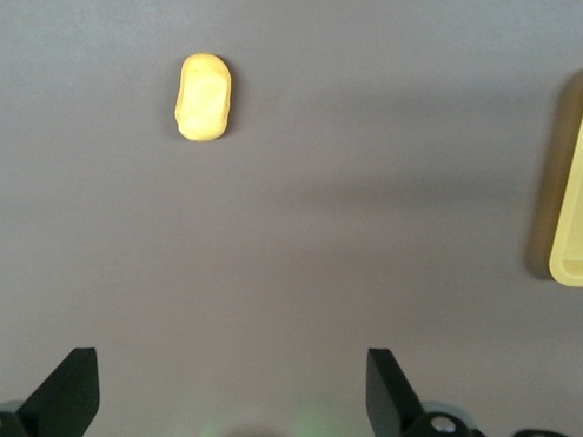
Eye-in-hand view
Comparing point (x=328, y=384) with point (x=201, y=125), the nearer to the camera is point (x=201, y=125).
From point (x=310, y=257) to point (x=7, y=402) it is 0.49 m.
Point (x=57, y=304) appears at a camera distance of 0.59 m.
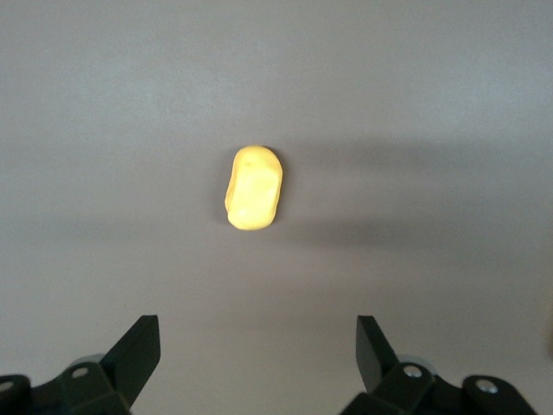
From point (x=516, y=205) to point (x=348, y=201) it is 0.19 m.
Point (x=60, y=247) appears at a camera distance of 0.42 m.
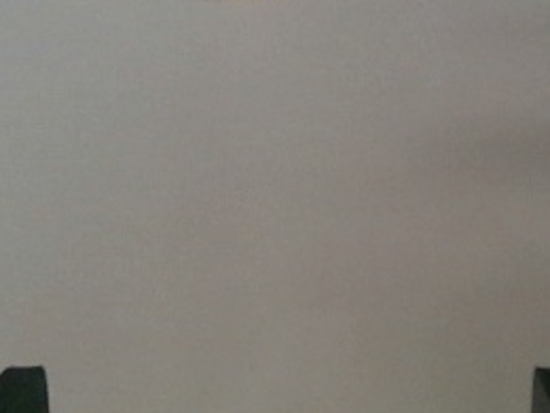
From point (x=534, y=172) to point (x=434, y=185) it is 0.08 m.
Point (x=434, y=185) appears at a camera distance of 0.65 m.
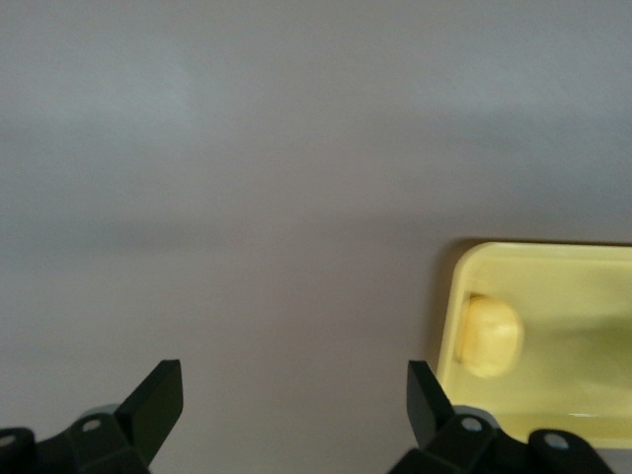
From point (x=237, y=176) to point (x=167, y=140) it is 0.08 m.
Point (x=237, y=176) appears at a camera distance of 0.39 m.
